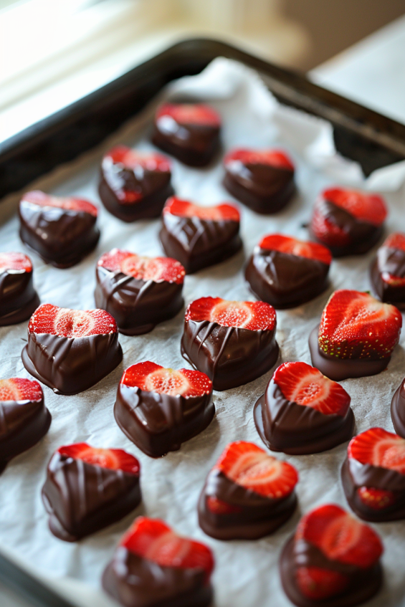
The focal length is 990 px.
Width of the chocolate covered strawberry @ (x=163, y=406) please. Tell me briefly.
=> About 3.6 cm across.
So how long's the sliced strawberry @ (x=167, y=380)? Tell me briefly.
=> Around 3.4 cm, longest side.
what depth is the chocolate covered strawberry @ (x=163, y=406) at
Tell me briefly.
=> Close to 36.4 cm.
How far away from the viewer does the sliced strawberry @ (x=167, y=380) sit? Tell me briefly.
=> That's 37.2 cm.
